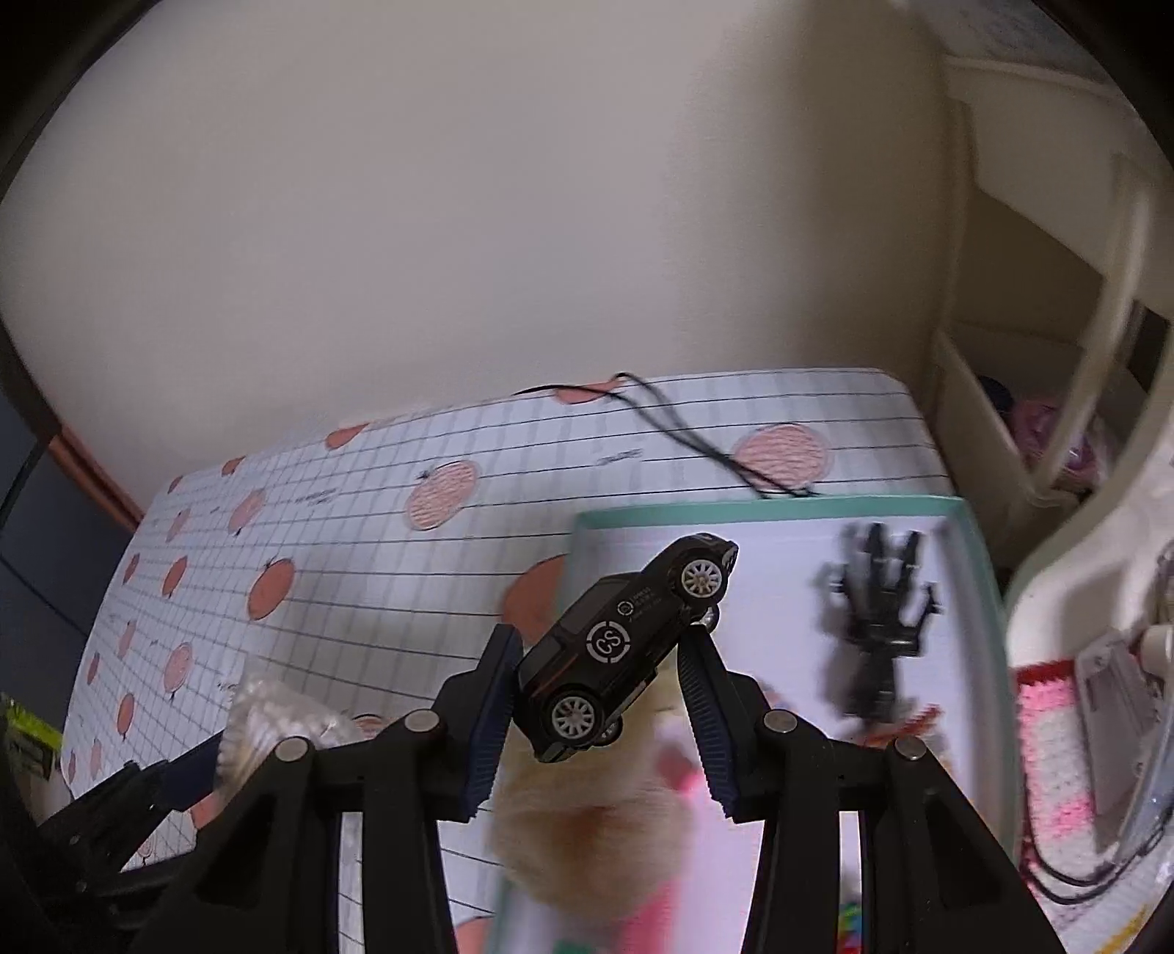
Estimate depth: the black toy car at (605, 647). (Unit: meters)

0.102 meters

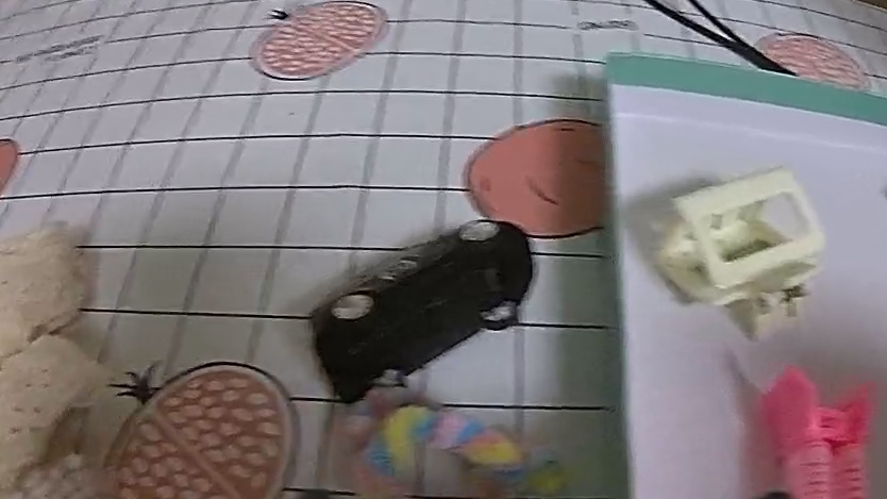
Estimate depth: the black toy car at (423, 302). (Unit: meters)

0.181 meters

